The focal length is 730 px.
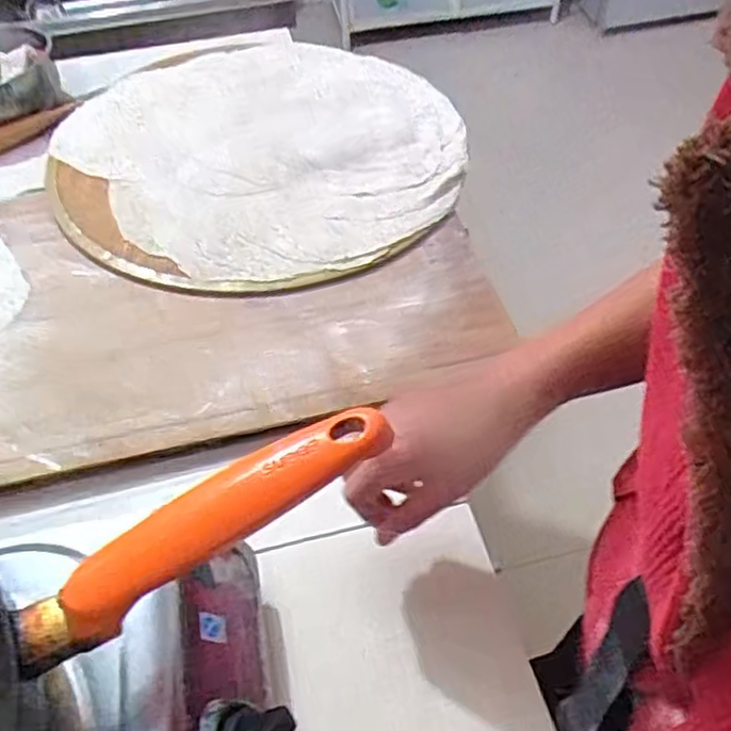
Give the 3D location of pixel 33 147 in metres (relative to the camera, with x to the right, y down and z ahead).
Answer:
(-0.415, -0.272, 0.912)

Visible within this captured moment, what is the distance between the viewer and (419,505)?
0.465 m

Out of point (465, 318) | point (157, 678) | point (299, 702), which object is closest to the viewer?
point (157, 678)

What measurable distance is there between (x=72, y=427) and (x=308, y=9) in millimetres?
1887

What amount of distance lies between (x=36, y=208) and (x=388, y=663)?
601 mm

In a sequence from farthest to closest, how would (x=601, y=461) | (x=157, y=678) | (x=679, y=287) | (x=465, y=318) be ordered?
(x=601, y=461)
(x=465, y=318)
(x=157, y=678)
(x=679, y=287)

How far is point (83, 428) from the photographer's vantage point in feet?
1.968

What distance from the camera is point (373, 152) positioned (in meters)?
0.791

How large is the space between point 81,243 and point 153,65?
1.192ft

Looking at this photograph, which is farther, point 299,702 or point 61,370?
point 61,370

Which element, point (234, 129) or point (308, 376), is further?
point (234, 129)

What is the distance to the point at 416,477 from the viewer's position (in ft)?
1.518

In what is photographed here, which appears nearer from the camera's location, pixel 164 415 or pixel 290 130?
pixel 164 415

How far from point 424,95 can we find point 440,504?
58.6 centimetres

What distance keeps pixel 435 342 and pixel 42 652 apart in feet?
1.353

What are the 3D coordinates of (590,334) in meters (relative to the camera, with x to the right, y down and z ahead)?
(0.140, -0.019, 0.452)

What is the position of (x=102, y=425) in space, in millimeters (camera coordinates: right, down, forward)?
(-217, 50, 603)

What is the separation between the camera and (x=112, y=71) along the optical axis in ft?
3.344

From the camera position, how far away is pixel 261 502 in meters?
0.320

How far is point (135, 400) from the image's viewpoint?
2.028ft

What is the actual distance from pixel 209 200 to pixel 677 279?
0.661 meters

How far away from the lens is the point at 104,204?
0.766 meters

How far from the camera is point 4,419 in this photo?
60.2 centimetres
